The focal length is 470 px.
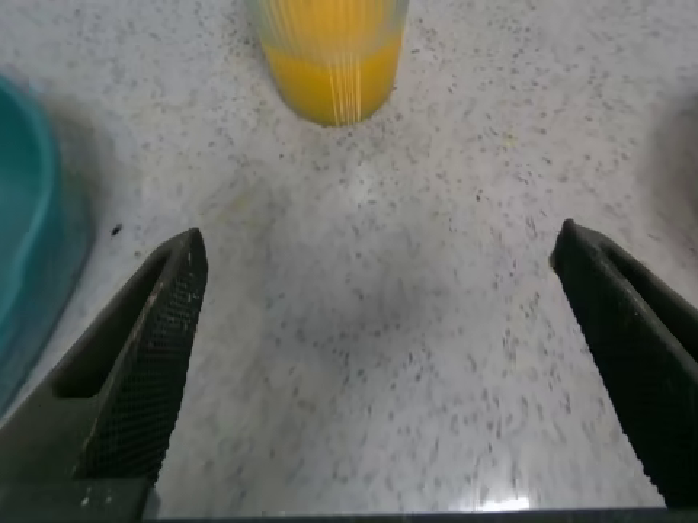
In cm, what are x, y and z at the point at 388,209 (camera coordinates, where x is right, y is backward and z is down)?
(2.2, -26.0, -2.9)

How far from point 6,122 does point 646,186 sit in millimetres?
332

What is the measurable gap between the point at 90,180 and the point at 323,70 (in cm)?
15.6

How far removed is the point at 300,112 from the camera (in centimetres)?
27.0

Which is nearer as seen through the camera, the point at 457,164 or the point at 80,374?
the point at 80,374

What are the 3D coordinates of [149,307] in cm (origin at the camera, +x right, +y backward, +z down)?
(-3.8, -8.9, 0.9)

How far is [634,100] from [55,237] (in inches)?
12.34

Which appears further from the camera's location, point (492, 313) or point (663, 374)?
point (492, 313)

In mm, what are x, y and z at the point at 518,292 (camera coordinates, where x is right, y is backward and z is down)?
(88, -245, 16)

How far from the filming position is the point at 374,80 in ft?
0.793

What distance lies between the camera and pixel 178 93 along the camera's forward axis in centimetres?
28.7

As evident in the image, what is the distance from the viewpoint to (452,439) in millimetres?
228

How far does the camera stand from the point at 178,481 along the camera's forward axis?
0.751 ft

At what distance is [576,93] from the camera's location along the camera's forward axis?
0.273m

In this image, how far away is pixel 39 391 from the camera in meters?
0.073

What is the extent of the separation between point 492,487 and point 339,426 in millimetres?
77

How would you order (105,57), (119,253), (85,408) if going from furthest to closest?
(105,57) > (119,253) > (85,408)

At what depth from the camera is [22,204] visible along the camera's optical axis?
10.61 inches

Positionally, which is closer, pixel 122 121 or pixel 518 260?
pixel 518 260

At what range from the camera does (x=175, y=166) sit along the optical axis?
27.4cm

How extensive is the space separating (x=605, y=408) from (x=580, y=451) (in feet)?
0.078

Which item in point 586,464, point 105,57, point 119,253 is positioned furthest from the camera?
point 105,57

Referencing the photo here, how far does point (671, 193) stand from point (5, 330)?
32.7 cm
